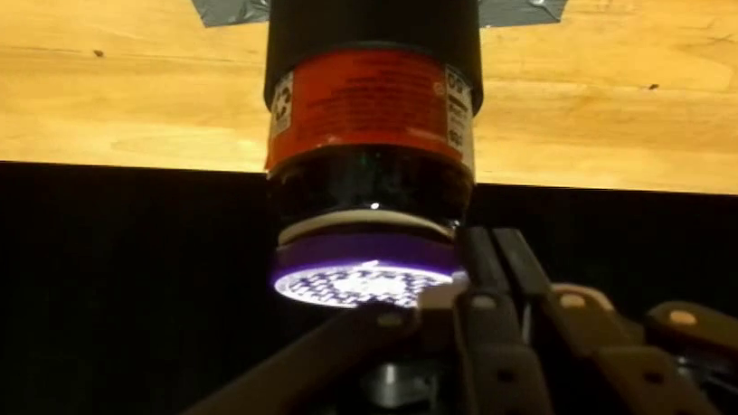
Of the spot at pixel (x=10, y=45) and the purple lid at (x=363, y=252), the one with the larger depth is the spot at pixel (x=10, y=45).
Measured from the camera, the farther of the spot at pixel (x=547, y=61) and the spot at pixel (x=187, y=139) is the spot at pixel (x=187, y=139).
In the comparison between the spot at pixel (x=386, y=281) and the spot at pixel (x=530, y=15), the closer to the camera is the spot at pixel (x=386, y=281).
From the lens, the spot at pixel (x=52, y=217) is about 29.0 in away.
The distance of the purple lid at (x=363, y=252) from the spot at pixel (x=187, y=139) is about 11.0 in.
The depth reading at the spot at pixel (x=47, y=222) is 28.9 in.
